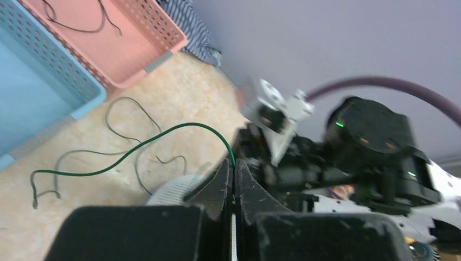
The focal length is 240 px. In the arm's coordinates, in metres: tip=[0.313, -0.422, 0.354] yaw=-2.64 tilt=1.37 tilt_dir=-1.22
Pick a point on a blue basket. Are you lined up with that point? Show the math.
Blue basket: at (51, 92)
Where the gripper would land if it went straight down: (113, 212)
Error right in the image ≈ -0.136 m
Error up in the image ≈ 0.178 m
Image right, in the arm's axes = (cos(yaw), sin(yaw)) = (cos(-2.64), sin(-2.64)) = (-0.877, -0.481)
Image up, in the arm's axes = (-sin(yaw), cos(yaw)) = (0.481, -0.877)
Move = error right · image right + error up · image up = -0.136 · (-0.877, -0.481) + 0.178 · (0.481, -0.877) = (0.205, -0.091) m
Target = tip + move = (0.313, -0.422) + (0.205, -0.091) = (0.518, -0.513) m
Length of the move = √(0.205² + (-0.091)²) = 0.224 m
Lined up (within 0.02 m)? 0.224 ≥ 0.02, so no
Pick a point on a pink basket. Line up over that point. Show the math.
Pink basket: at (119, 57)
Where the gripper would land if it went straight down: (113, 212)
Error right in the image ≈ -0.055 m (measured parallel to the ground, though from here the point appears right of the landing spot)
Error up in the image ≈ 0.299 m
Image right, in the arm's axes = (cos(yaw), sin(yaw)) = (cos(-2.64), sin(-2.64)) = (-0.877, -0.481)
Image up, in the arm's axes = (-sin(yaw), cos(yaw)) = (0.481, -0.877)
Move = error right · image right + error up · image up = -0.055 · (-0.877, -0.481) + 0.299 · (0.481, -0.877) = (0.192, -0.236) m
Target = tip + move = (0.313, -0.422) + (0.192, -0.236) = (0.505, -0.658) m
Length of the move = √(0.192² + (-0.236)²) = 0.304 m
Lined up to begin with (within 0.02 m)? 0.304 ≥ 0.02, so no
